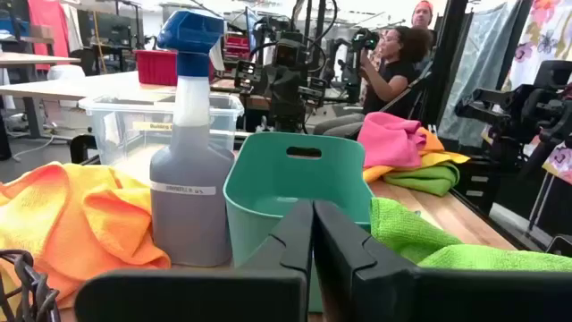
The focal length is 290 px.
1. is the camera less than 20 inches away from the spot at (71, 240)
Yep
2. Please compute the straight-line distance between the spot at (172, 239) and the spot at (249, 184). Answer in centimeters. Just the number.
16.3
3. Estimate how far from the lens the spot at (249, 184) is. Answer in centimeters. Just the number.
46.6
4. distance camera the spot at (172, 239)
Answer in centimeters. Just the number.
32.8
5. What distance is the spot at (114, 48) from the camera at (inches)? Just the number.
189.8
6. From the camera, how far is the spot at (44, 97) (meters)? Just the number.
1.343
